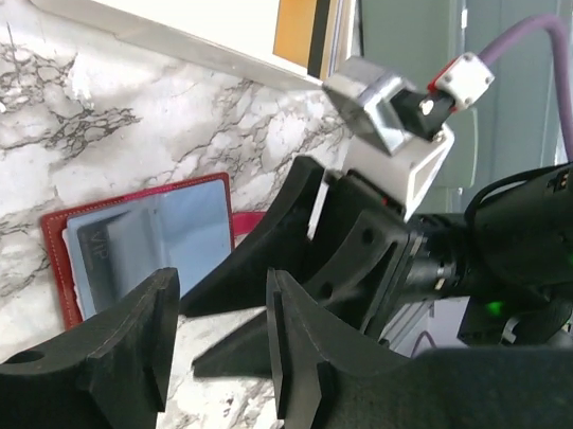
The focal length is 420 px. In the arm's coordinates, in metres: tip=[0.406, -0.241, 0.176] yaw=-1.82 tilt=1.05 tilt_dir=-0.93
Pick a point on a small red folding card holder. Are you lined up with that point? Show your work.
Small red folding card holder: pixel (54, 221)
Where the gripper would land if it went straight down: (40, 234)
Gap right in the image ≈ 0.008 m
Gap up in the image ≈ 0.007 m
Image right, in the arm's axes = (cos(yaw), sin(yaw)) = (cos(-1.82), sin(-1.82)) = (-0.247, -0.969)
Image up, in the arm's axes = (-sin(yaw), cos(yaw)) = (0.969, -0.247)
Move = gap right × image right + gap up × image up = 0.008 × (-0.247, -0.969) + 0.007 × (0.969, -0.247) = (0.005, -0.009) m
New position = tip + move = (0.406, -0.241) + (0.005, -0.009) = (0.411, -0.250) m
Length of the move = √(0.005² + (-0.009)²) = 0.010 m
Lined up (within 0.02 m)? 0.010 < 0.02, so yes
